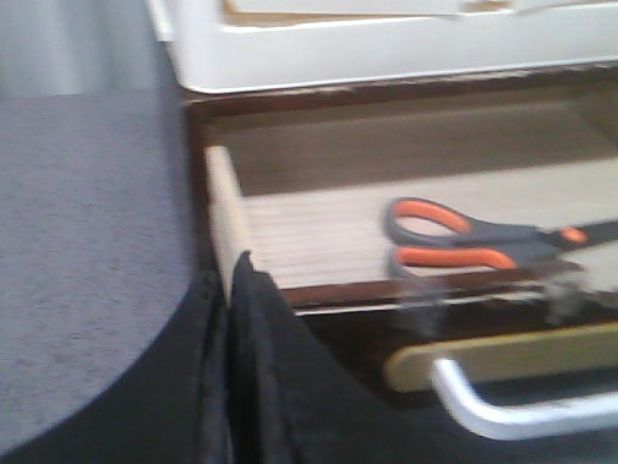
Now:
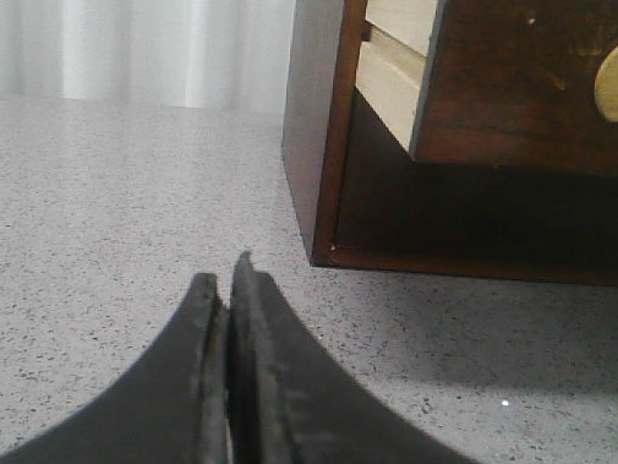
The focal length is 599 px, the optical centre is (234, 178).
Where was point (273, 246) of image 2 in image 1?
hidden
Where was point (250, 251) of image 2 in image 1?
[147, 344]
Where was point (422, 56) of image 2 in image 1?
hidden
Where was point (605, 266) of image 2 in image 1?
hidden
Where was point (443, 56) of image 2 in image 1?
hidden
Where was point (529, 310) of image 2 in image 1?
hidden
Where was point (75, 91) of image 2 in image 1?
out of view
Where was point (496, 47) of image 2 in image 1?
hidden
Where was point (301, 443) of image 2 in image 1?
on the gripper
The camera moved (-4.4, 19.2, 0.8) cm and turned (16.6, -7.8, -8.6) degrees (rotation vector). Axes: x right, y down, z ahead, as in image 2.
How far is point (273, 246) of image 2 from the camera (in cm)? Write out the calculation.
Match in image 1: hidden, so can't triangulate
Depth ~ 40.1 cm
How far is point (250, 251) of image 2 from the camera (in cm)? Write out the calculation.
Match in image 1: (147, 344)
Lens distortion: small
Without the rotation = (147, 344) rotated by (-16.6, 7.8, 8.6) degrees = (183, 538)
Parallax in y = 538 - 251 = 287 px
Pixels from centre = 538 - 178 = 360 px
Depth = (focal length * move down - pixels from centre * move ahead) / parallax = (599 * 19.2 - 360 * 0.8) / 287 = (11500.8 - 288) / 287 = 11212.8 / 287 = 39.1 cm
